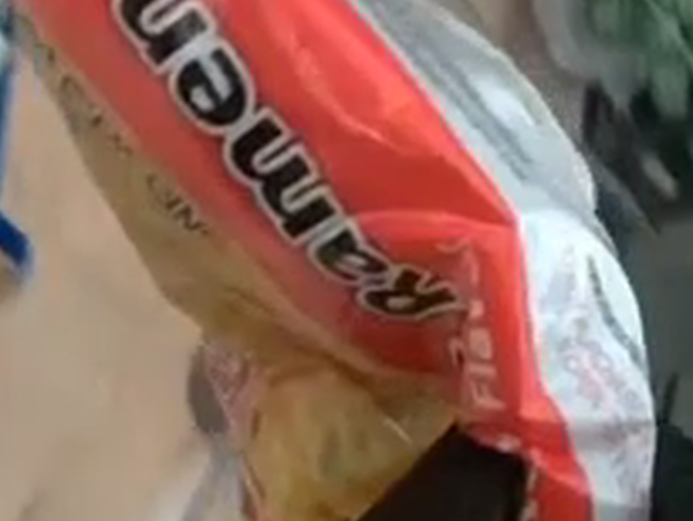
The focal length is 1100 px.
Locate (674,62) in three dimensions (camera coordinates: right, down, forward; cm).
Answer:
(19.5, -11.7, 63.4)

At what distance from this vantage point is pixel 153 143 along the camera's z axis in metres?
0.10

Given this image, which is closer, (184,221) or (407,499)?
(407,499)

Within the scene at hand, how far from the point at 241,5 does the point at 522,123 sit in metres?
0.03

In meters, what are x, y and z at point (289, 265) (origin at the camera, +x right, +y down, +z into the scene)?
(-0.005, 0.000, 0.098)

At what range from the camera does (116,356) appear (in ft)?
1.34

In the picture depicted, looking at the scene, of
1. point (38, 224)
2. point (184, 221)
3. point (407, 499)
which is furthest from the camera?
point (38, 224)

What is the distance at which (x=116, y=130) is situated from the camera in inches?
3.93

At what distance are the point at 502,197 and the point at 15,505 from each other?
313mm

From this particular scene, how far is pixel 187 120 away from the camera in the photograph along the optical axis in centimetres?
9.5

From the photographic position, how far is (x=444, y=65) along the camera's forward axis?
97 mm

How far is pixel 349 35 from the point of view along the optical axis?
0.09 metres

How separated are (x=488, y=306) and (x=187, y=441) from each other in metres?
0.35

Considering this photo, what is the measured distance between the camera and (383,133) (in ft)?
0.30

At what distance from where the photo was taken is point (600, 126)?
0.73m

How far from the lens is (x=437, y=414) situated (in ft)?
0.34

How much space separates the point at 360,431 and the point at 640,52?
1.879 ft

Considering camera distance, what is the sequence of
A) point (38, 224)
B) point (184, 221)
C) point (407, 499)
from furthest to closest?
point (38, 224)
point (184, 221)
point (407, 499)

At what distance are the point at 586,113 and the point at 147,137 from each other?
659 millimetres

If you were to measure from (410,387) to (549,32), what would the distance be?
1.987 feet

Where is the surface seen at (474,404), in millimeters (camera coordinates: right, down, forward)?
(11, 12, 89)

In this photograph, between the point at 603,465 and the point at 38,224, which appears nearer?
the point at 603,465
